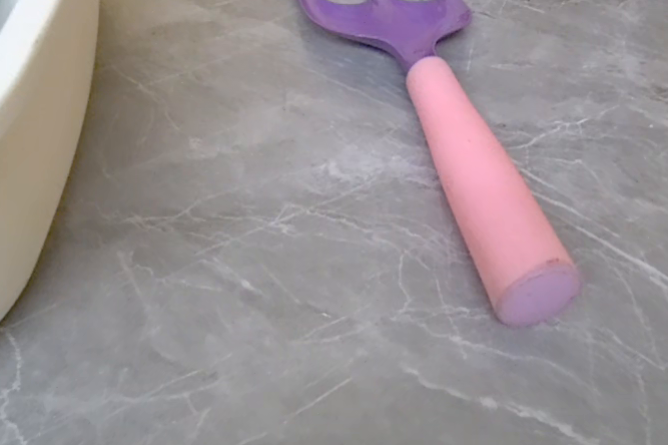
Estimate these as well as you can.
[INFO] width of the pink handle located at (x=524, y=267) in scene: 2 cm
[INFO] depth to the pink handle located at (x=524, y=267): 19 cm
